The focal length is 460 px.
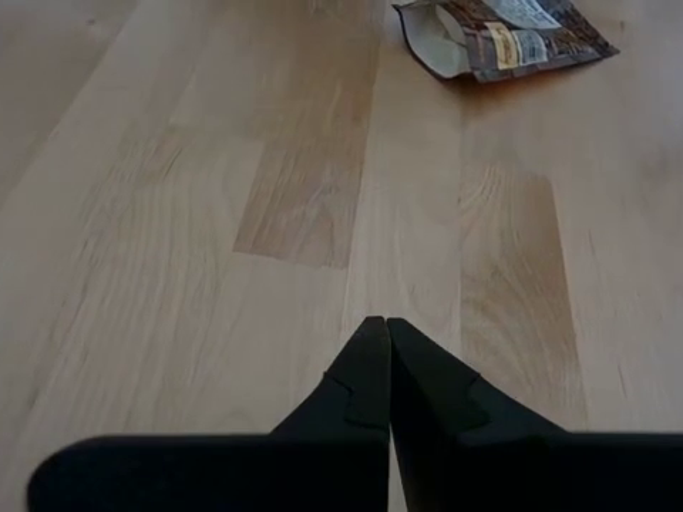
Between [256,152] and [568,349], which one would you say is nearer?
[568,349]

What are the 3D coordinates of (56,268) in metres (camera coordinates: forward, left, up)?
(0.159, 0.098, -0.004)

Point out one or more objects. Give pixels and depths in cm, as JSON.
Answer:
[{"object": "packet", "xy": [503, 34], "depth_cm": 22.9}]

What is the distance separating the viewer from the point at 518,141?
0.22 m

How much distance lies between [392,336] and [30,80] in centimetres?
20.7

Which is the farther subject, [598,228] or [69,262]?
[598,228]

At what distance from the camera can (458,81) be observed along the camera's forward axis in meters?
0.24

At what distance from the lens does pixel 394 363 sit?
0.270 ft

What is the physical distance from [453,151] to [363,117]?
0.04 m

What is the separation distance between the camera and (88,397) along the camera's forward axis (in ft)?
0.45

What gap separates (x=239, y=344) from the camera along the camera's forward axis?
0.498ft

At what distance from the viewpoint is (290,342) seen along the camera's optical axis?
0.15 m

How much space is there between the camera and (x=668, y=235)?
199mm

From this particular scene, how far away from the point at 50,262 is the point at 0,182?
0.04m

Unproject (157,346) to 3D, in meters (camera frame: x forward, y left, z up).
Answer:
(0.148, 0.059, -0.029)

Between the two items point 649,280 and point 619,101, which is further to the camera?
point 619,101

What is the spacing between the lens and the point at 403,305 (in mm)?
166

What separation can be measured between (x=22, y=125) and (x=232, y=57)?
97mm
